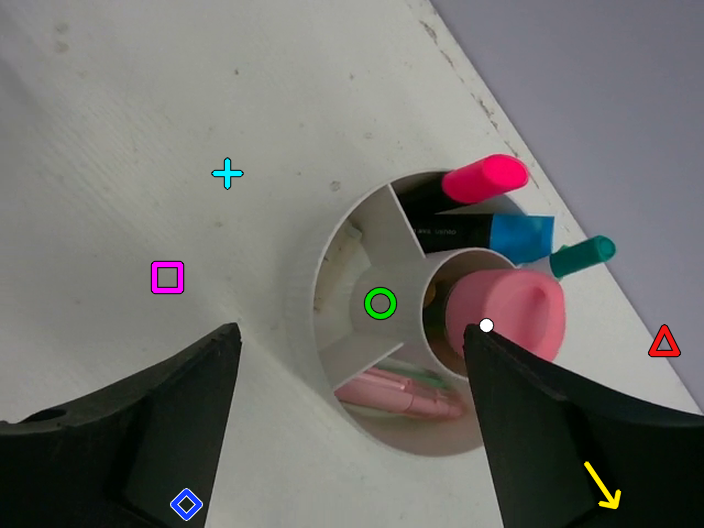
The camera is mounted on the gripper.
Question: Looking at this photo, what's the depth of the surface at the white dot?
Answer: 6 in, roughly.

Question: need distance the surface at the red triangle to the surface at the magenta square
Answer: Looks like 17 in.

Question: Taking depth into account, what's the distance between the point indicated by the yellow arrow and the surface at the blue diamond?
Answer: It's about 4 in.

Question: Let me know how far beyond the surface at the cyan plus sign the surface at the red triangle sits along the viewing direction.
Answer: Roughly 5 in.

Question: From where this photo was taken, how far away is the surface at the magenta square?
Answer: Roughly 10 in.

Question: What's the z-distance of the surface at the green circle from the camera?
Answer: Its depth is about 9 in.

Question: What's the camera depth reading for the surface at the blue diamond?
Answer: Close to 4 in.

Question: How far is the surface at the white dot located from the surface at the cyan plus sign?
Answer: Straight line: 8 in.

